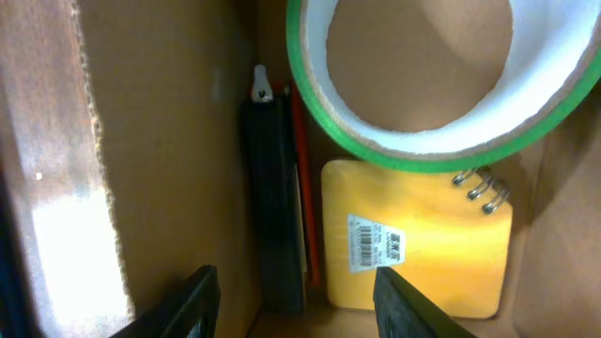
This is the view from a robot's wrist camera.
Question: To aim the TCP right at the hollow green tape roll at (562, 66), is that up or down in the image? Answer in a sentence.
Answer: Pointing the TCP at the hollow green tape roll at (562, 66) means moving it in the image up.

Question: Is the gripper to the left of the hollow green tape roll at (562, 66) in the image? True or false?
Answer: true

Question: How much does the wrist need to advance for the fingertips to be even with the hollow green tape roll at (562, 66)? Answer in a sentence.
Answer: Along where the gripper points, the separation between its tips and the hollow green tape roll at (562, 66) is 1.8 cm.

